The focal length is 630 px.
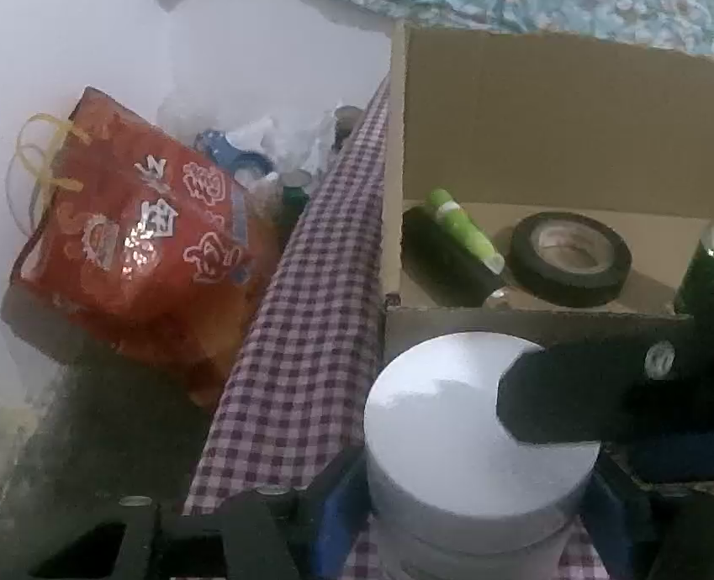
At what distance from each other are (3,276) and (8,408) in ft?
0.758

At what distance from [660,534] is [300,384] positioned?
0.193 m

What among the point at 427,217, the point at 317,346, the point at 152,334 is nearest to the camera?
the point at 317,346

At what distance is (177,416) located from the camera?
0.844 m

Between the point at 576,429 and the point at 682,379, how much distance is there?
2.3 cm

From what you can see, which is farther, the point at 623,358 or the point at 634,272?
the point at 634,272

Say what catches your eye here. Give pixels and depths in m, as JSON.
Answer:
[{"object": "cardboard box", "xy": [605, 115], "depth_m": 0.324}, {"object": "checkered desk", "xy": [296, 340], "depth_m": 0.285}]

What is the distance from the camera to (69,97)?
78.4 cm

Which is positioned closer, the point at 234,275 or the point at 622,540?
the point at 622,540

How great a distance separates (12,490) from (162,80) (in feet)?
2.383

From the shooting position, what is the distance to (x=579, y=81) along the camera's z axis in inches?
12.30

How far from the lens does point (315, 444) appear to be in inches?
9.58

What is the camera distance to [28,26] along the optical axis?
66.3 cm

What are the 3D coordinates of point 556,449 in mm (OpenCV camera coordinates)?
(36, 30, 110)

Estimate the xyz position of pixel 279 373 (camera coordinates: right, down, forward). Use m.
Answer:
(-0.034, 0.036, 0.270)

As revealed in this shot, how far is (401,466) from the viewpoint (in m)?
0.110

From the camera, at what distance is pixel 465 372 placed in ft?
0.411

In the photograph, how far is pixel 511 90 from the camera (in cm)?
32.0
